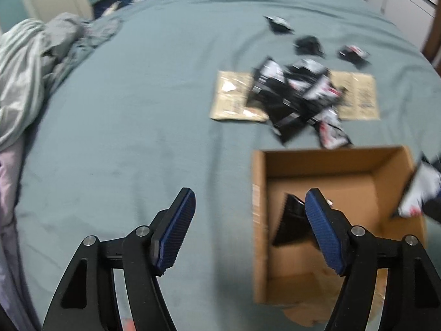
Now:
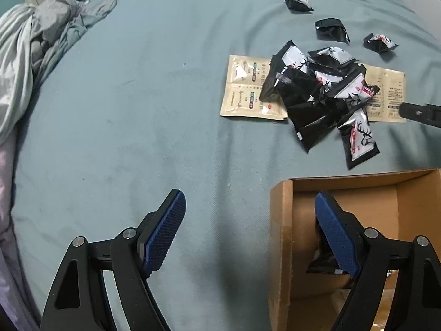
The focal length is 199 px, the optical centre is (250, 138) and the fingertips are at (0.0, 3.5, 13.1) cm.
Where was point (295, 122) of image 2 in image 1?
[273, 121]
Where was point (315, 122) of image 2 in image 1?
[288, 119]
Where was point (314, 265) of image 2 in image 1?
[290, 238]
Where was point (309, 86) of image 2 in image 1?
[285, 92]
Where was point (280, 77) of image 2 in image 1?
[259, 85]
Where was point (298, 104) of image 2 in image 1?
[273, 105]
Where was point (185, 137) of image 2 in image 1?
[181, 137]
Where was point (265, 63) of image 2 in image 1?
[248, 76]
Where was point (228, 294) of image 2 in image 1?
[216, 270]
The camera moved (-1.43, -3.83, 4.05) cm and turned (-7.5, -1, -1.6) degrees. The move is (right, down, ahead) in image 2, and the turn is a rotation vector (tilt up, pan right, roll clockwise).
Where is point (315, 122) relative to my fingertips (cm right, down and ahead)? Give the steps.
Same point in image 1: (288, 119)
Lens distortion: small
Corrected for the turn = (288, 119) rotated by (7.5, 1, 1.6) degrees = (293, 93)
Shift in y = 93 - 122 = -29 px
Pixels from centre = 93 - 138 = -45 px
Depth = (focal length * move down - pixels from centre * move ahead) / shift = (199 * (-3.83) - (-45) * 4.05) / (-29) = (-762.17 - (-182.25)) / (-29) = -579.92 / (-29) = 20.0 cm
Right of the camera ~ 6.7 cm
Down from the camera ~ -1.7 cm
Offset = (right, down, depth) - fingertips = (6.7, -1.7, 20.0) - (0.0, 3.5, 13.1) = (6.7, -5.2, 6.9) cm
Between the fingers? no
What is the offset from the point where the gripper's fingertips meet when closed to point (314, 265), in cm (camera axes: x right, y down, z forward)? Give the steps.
Same point in image 1: (290, 238)
Lens distortion: too large to triangulate
Estimated depth ~ 14.5 cm
Right of the camera ~ 5.7 cm
Down from the camera ~ 11.3 cm
Offset = (right, down, depth) - fingertips = (5.7, 11.3, 14.5) - (0.0, 3.5, 13.1) = (5.7, 7.8, 1.4) cm
Between the fingers? no
